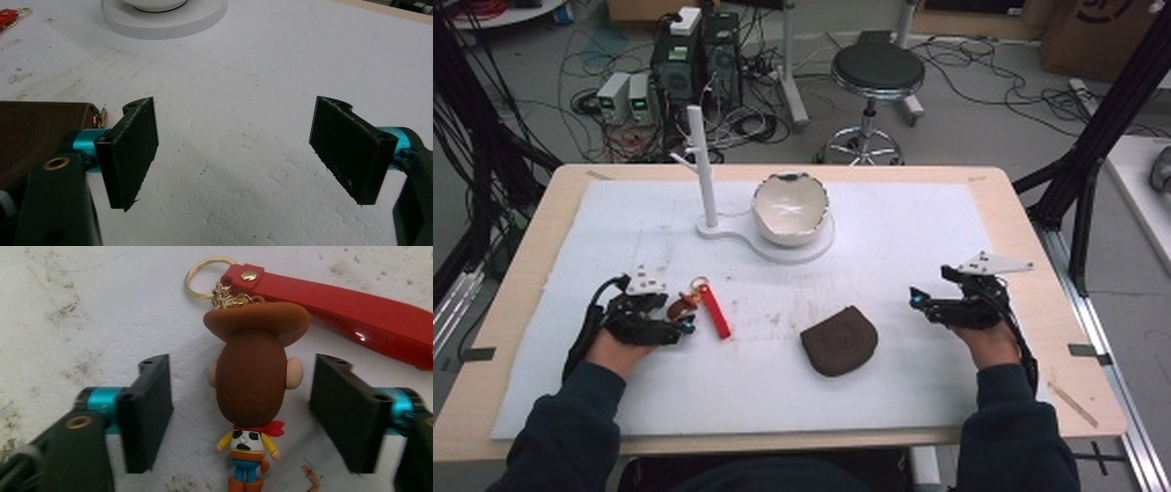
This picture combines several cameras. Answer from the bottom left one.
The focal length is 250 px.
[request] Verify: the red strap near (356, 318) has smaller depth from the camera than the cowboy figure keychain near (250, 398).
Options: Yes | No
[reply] No
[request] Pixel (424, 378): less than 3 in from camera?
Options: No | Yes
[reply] No
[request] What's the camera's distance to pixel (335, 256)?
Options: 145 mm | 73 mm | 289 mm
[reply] 145 mm
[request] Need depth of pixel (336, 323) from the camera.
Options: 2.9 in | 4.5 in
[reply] 4.5 in
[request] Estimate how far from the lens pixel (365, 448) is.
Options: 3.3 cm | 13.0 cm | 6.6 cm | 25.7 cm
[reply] 6.6 cm
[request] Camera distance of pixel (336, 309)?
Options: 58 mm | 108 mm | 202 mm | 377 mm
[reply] 108 mm
